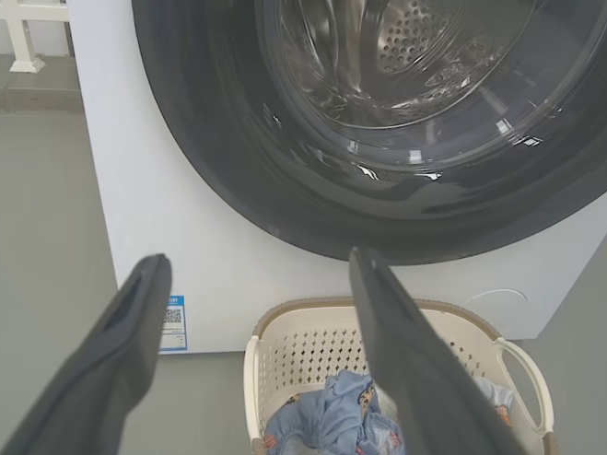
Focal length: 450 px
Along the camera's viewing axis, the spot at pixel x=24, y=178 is 33.0 inches out.
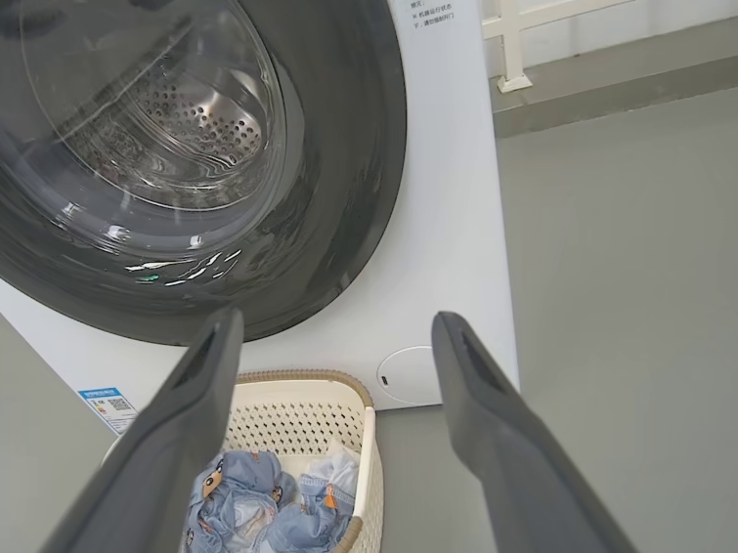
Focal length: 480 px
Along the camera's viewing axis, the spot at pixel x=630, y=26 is 44.7 inches out.
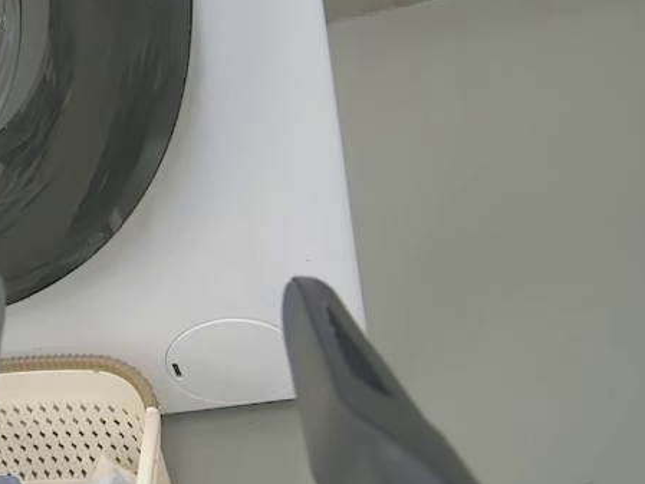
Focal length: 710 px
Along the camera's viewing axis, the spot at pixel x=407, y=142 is 34.5 inches out.
